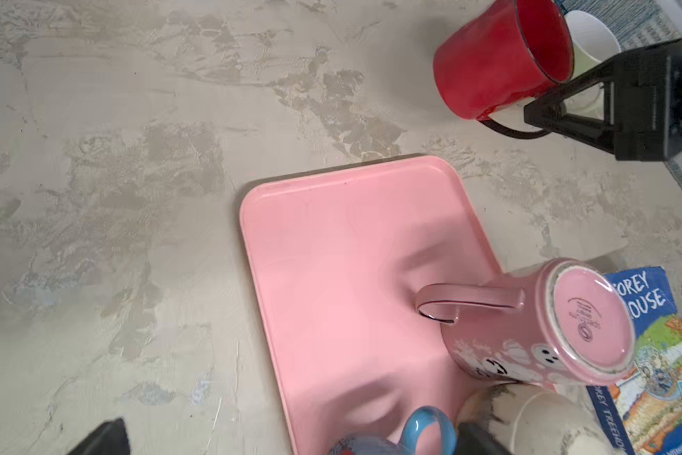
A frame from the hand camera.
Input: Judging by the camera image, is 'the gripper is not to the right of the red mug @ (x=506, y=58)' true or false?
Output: true
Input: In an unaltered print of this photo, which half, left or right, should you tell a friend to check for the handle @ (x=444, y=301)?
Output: right
